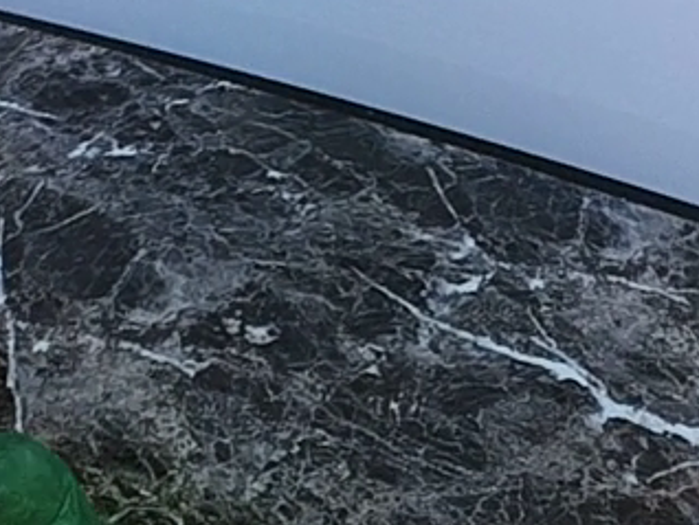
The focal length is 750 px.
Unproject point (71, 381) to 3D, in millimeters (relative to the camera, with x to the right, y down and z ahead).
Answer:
(-132, 58, 340)

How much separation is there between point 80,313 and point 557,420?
0.780ft

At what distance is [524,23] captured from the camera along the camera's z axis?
410 millimetres

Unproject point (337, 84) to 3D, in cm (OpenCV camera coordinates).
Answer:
(-0.8, -11.9, 49.4)

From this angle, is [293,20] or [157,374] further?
[293,20]

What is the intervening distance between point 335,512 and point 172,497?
0.227 feet

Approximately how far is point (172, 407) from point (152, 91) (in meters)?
0.236

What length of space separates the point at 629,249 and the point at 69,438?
1.015 ft

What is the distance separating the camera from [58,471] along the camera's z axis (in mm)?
206

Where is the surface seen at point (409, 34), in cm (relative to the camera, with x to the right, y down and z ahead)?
(3.7, -14.0, 44.6)

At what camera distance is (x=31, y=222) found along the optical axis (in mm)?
402

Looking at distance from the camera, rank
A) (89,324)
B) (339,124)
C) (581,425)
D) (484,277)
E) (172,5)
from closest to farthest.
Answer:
(581,425), (89,324), (484,277), (339,124), (172,5)

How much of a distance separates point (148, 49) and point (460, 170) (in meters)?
0.260

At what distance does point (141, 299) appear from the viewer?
1.220 ft

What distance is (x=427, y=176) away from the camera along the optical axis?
436 mm

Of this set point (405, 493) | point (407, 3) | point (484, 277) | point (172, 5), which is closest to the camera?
point (405, 493)

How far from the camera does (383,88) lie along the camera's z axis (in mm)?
481

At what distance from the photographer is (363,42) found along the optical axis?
18.25 inches

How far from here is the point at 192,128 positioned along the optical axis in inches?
17.93

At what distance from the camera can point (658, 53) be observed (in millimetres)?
389

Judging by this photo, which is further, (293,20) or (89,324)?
(293,20)

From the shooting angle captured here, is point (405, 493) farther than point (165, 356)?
No

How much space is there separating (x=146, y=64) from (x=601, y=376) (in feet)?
1.177
